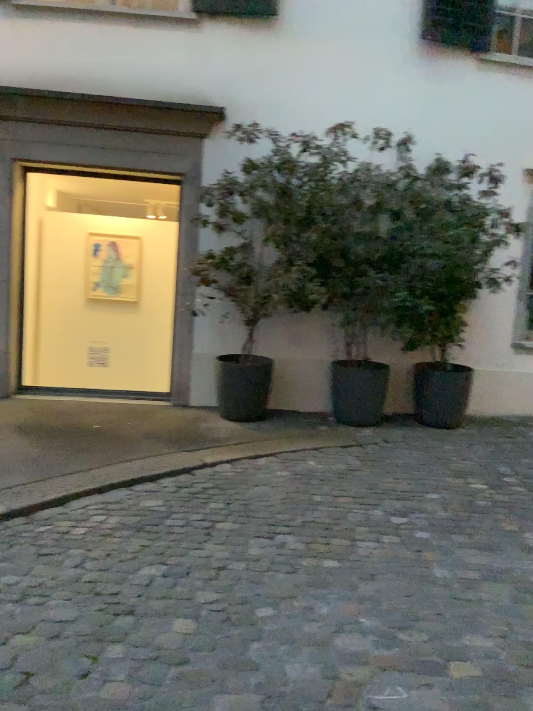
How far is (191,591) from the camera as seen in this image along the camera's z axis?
95.1 inches

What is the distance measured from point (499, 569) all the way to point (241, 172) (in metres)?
3.27

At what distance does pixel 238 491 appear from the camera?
3572 millimetres

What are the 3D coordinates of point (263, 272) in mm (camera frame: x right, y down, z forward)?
(-14, -625, 4871)

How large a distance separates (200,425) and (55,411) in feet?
4.04

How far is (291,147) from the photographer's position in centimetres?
449

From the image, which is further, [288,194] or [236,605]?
[288,194]

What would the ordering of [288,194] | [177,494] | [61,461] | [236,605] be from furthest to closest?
[288,194]
[61,461]
[177,494]
[236,605]

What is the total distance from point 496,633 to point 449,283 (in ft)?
10.2

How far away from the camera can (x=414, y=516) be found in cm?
326

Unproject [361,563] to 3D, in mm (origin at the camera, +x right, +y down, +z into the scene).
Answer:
(437, 989, 2695)

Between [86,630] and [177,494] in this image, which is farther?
[177,494]

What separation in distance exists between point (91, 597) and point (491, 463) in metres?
3.00

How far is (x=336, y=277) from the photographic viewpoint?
478 cm

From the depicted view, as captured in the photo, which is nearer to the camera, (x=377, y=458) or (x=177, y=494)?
(x=177, y=494)

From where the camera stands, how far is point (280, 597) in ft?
7.84

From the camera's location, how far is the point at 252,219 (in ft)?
15.7

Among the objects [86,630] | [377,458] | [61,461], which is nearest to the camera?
[86,630]

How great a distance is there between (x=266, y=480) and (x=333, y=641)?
170 centimetres

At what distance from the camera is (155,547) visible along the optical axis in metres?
2.81

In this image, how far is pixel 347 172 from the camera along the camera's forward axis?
15.1 feet

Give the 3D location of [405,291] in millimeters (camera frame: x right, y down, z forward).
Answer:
(1163, -466, 4891)

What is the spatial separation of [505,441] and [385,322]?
1.38 m
